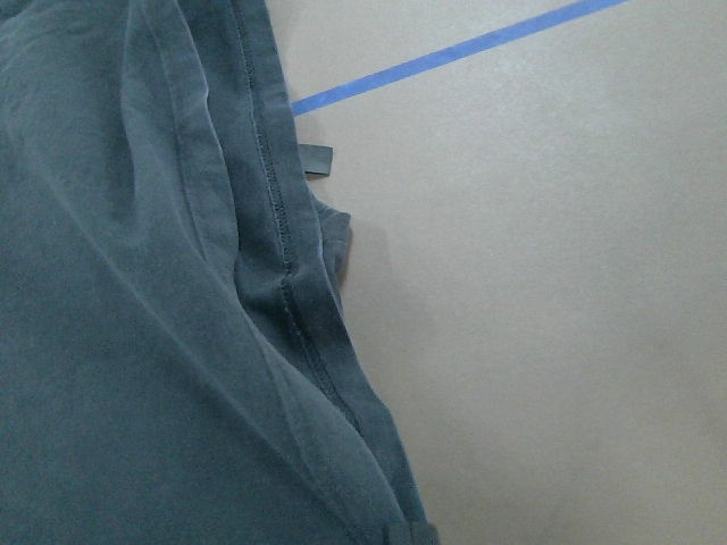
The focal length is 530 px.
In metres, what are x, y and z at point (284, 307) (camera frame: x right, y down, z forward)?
(-0.034, 0.015, 0.221)

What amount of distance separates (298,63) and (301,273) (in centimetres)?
14.7

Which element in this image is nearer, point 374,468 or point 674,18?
point 374,468

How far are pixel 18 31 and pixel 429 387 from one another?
0.33 metres

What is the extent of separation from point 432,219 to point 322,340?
3.09 inches

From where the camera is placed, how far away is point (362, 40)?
0.30 meters

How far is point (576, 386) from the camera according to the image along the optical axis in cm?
20.9

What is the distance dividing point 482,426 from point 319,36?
0.23 meters

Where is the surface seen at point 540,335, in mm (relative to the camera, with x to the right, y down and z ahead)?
(73, 27, 220)

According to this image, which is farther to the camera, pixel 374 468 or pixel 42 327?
pixel 42 327

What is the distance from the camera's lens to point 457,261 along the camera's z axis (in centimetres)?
24.0

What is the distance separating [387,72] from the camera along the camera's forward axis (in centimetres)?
28.8

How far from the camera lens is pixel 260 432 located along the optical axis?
0.698 ft

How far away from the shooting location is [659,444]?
0.20m

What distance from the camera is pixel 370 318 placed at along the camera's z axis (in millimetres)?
239

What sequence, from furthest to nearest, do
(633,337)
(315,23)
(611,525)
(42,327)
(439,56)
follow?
(315,23), (439,56), (42,327), (633,337), (611,525)

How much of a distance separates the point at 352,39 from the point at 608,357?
219mm

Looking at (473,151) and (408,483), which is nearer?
(408,483)

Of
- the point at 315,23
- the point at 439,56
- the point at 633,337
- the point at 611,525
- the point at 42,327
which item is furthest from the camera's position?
the point at 315,23

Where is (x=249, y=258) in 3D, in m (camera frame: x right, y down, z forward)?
(-0.054, -0.006, 0.246)

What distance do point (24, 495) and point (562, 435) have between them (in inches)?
8.89

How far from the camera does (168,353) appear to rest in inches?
9.06

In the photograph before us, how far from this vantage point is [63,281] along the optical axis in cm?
25.7
